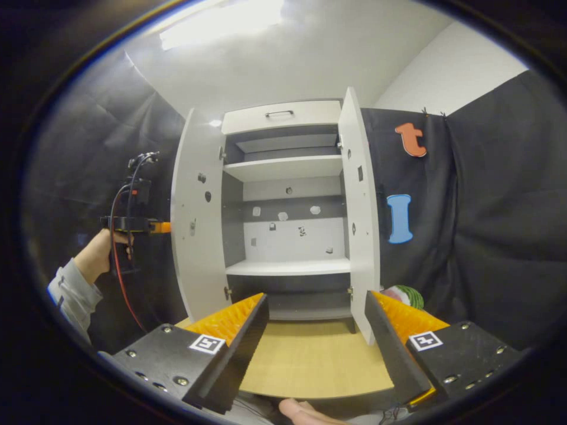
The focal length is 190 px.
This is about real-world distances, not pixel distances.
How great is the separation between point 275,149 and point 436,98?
54.27 inches

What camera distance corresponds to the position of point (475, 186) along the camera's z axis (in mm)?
639

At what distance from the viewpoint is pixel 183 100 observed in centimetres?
158.8

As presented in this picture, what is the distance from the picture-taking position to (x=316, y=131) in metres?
0.70

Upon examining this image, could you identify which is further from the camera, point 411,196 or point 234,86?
point 234,86

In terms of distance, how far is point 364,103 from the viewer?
77.10 inches

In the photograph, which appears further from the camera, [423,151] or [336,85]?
[336,85]

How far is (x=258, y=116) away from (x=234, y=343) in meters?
0.78

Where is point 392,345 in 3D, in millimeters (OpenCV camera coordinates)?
(54, 81, 64)

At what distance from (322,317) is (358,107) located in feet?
2.71

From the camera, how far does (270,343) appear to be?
58.9 centimetres

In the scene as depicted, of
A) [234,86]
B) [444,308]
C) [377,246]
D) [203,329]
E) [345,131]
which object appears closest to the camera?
[203,329]

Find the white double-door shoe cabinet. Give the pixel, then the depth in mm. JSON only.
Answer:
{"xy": [284, 218], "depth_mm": 898}

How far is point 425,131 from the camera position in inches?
34.15

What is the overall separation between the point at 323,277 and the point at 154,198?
3.471 ft

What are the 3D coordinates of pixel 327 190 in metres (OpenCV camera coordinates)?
(0.210, -0.119, 0.887)

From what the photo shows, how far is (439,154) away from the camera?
0.82m

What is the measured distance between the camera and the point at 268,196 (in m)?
0.91
